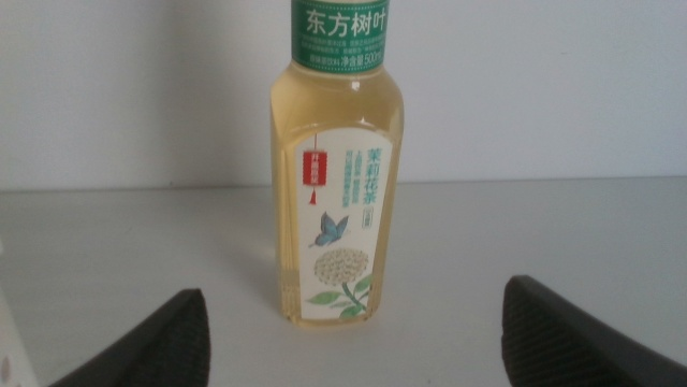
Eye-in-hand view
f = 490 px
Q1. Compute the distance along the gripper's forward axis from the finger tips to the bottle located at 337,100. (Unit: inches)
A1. Around 4.4 inches.

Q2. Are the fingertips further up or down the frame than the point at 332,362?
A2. Up.

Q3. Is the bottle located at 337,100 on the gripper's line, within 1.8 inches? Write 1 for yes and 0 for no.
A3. 1

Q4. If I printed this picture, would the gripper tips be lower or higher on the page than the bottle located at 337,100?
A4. Lower.

